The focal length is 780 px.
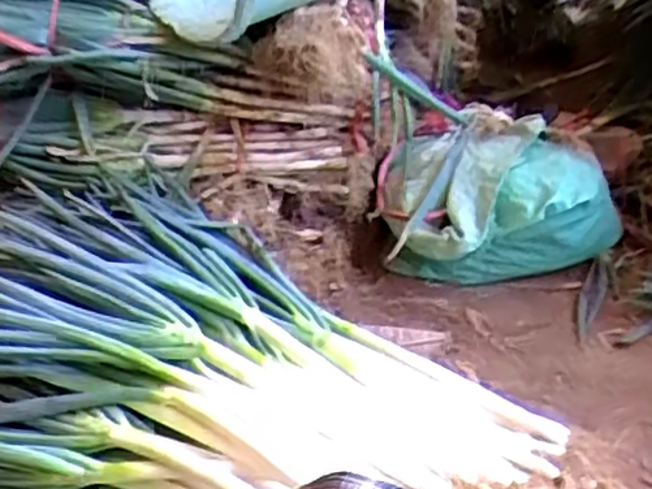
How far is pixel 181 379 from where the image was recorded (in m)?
0.899

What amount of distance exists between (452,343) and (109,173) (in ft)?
2.081

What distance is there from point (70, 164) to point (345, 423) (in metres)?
0.670

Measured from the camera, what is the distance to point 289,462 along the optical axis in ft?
2.841

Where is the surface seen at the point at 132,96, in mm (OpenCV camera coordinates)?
(-323, -246, 1281)

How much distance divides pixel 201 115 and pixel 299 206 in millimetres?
234

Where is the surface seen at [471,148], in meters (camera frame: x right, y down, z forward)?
(0.263, -0.173, 1.415)

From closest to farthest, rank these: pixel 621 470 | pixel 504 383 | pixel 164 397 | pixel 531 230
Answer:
1. pixel 164 397
2. pixel 621 470
3. pixel 504 383
4. pixel 531 230

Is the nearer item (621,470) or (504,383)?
(621,470)

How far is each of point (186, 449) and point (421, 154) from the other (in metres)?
0.739

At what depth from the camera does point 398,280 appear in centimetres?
140.9

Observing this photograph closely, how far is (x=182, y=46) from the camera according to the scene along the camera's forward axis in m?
1.268

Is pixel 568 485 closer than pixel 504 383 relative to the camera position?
Yes

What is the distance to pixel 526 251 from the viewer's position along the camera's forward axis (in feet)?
4.545

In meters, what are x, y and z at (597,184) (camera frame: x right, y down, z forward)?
(0.477, -0.106, 1.386)

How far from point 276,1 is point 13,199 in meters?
0.546

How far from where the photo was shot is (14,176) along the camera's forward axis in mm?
1279

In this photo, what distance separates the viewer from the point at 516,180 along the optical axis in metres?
1.347

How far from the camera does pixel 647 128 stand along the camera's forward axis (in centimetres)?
168.8

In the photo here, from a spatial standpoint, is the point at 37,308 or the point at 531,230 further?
the point at 531,230

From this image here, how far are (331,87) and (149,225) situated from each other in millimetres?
373

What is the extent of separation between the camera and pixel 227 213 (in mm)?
1262

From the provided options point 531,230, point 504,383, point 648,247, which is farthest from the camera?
point 648,247
